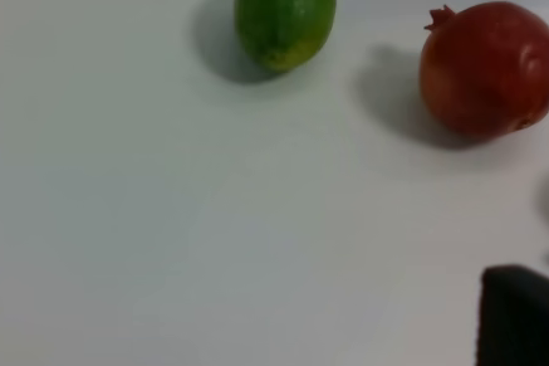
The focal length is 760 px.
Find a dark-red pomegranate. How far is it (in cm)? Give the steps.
Position in the image: (491, 69)
Edges: (485, 2), (498, 136)
Apparent size = √((498 − 485)² + (136 − 2)²) = 135 px
Physical size ≈ 7.3 cm
Depth = focal length × physical size ÷ apparent size = 760 × 7.3 ÷ 135 = 41.1 cm
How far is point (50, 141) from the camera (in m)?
0.452
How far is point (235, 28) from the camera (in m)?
0.470
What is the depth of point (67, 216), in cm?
41.7
